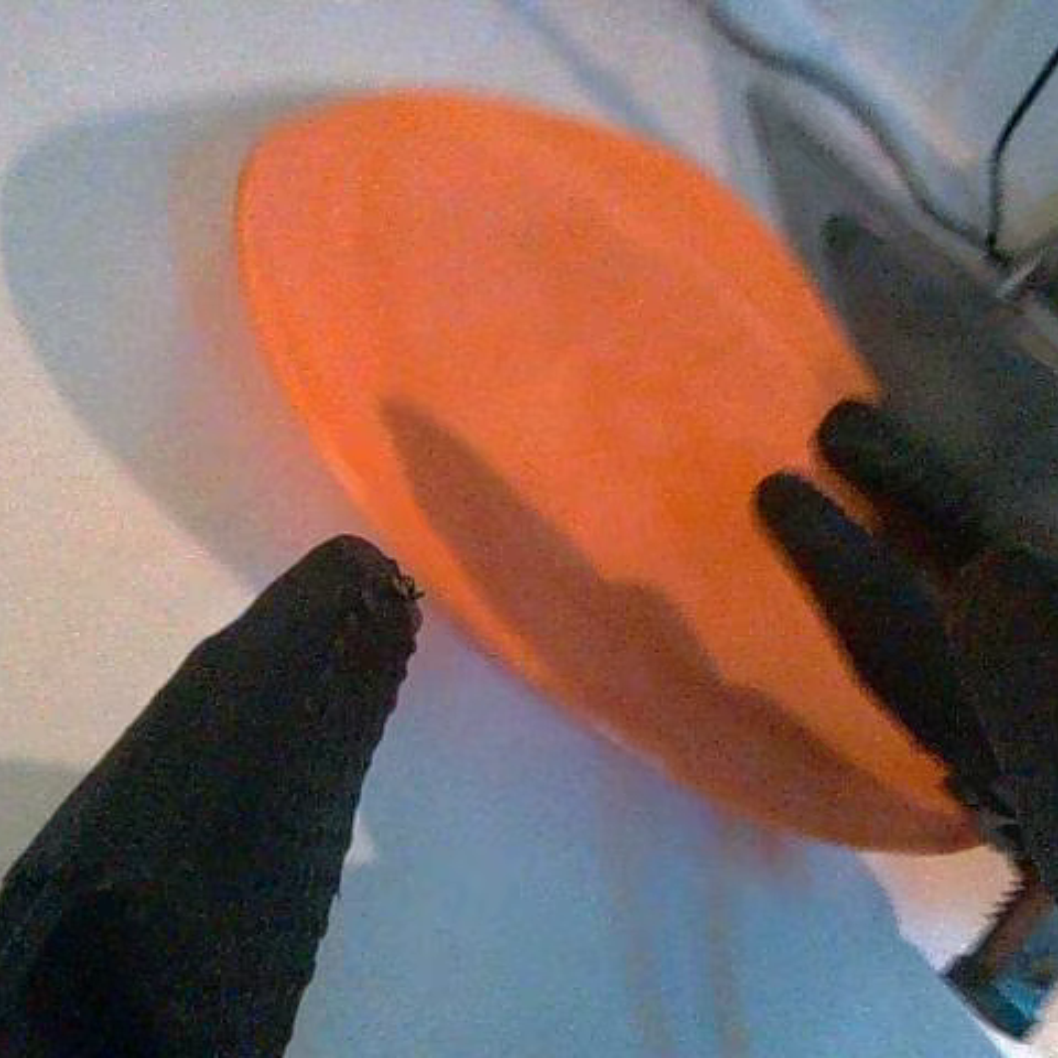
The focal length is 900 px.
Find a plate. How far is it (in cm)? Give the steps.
Location: (547, 378)
Edges: (374, 98), (905, 852)
Size in the image = sqrt((905 - 374)**2 + (852 - 98)**2) = 922 px
Real size ~ 21.1 cm
Distance from the camera = focal length * real size / size in the image = 900 * 21.1 / 922 = 20.6 cm
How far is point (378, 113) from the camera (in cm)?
21.0
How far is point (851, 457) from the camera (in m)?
0.175
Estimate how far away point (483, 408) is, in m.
0.194
